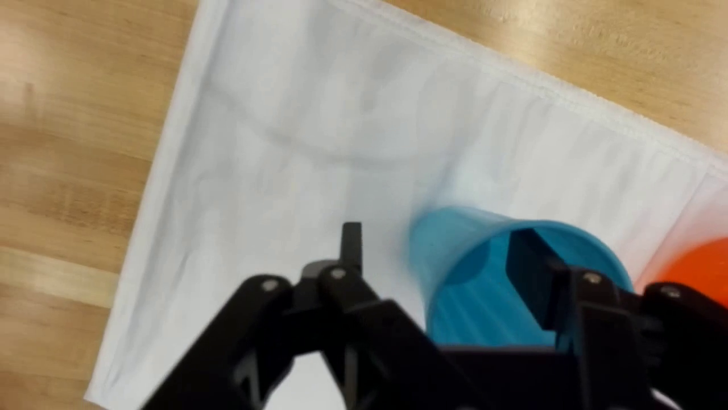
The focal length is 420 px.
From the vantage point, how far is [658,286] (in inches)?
4.60

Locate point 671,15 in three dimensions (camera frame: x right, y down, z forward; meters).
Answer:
(0.176, -0.108, 0.239)

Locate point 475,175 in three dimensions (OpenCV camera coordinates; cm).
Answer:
(6.8, -1.8, 25.6)

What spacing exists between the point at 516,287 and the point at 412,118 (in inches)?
4.93

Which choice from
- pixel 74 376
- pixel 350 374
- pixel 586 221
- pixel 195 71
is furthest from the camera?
pixel 74 376

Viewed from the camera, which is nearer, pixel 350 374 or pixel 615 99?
pixel 350 374

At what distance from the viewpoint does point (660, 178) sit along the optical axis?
257 millimetres

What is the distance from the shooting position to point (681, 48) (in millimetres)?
243

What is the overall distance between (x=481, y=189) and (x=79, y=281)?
10.37 inches

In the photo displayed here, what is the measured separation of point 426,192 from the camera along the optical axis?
25.9cm

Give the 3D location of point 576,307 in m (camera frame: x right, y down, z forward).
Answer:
(0.051, 0.024, 0.100)

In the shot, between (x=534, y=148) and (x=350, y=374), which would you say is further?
(x=534, y=148)

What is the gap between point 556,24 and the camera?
0.239 metres

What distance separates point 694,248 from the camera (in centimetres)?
26.7

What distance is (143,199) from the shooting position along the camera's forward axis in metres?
0.256

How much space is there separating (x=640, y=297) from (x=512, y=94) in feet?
0.509

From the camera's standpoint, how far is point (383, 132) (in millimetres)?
250

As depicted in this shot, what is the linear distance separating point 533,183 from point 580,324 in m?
0.178

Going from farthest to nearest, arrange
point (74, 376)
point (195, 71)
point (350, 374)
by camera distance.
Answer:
point (74, 376)
point (195, 71)
point (350, 374)

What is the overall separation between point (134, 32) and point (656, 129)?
31.0 centimetres

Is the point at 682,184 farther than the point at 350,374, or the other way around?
the point at 682,184

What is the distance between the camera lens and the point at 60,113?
0.244 metres

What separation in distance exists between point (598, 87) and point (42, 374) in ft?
1.339
